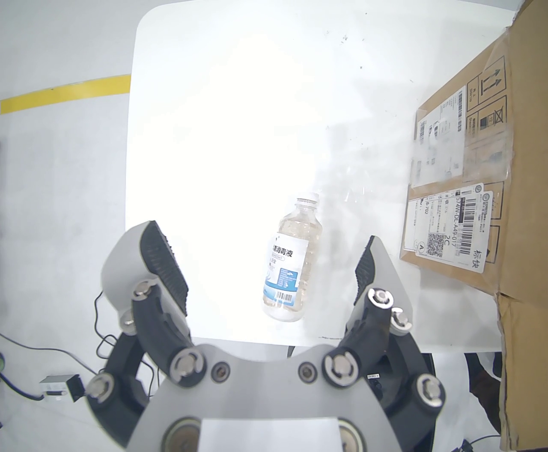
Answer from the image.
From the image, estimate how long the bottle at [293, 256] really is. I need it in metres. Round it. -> approx. 0.18 m
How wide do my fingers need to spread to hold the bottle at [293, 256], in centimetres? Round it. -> approx. 6 cm
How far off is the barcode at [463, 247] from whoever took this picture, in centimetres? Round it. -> approx. 19 cm
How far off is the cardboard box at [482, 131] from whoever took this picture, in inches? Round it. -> approx. 7 in
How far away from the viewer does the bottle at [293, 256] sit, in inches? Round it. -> approx. 10 in
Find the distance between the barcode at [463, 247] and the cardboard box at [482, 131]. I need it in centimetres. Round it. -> approx. 11 cm
